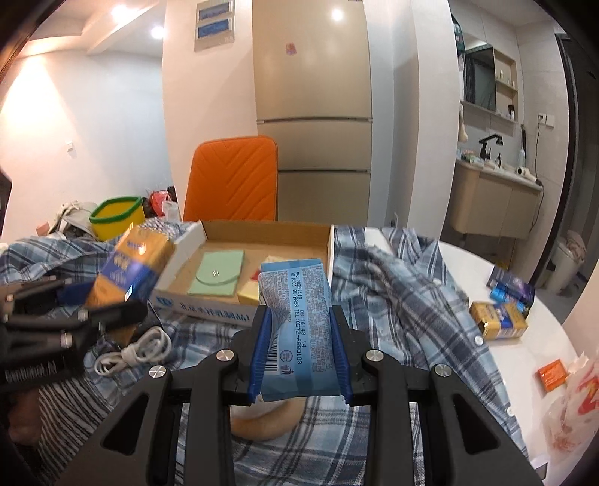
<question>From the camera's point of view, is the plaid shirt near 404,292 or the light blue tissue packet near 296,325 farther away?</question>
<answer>The plaid shirt.</answer>
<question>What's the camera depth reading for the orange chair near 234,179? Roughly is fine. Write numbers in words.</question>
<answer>Sixty-six centimetres.</answer>
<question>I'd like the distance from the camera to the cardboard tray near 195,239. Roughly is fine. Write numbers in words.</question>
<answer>Thirty-seven centimetres.</answer>
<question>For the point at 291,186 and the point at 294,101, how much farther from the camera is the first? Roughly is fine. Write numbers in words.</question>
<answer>Twenty-one centimetres.</answer>
